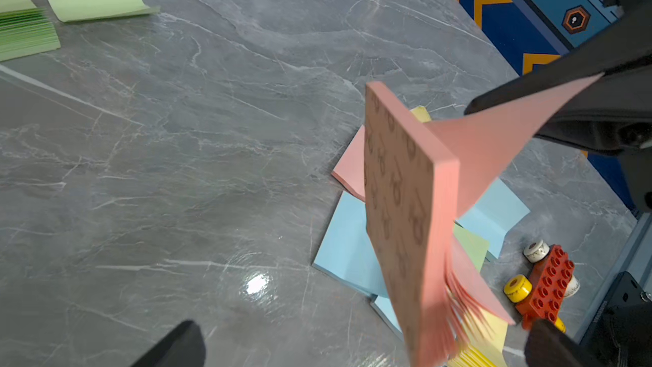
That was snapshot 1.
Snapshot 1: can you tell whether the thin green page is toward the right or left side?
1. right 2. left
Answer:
2. left
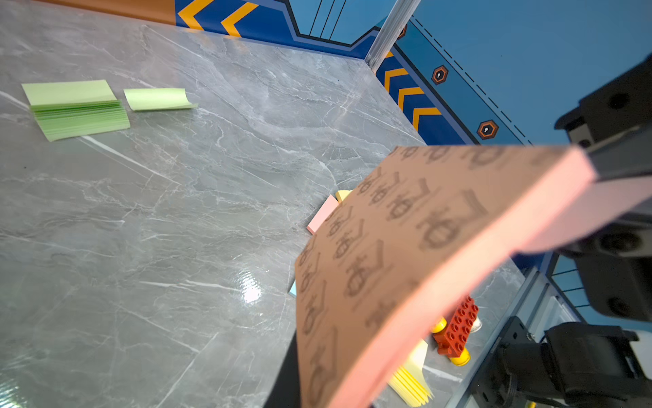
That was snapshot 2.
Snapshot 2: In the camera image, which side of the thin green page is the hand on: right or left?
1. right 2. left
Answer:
1. right
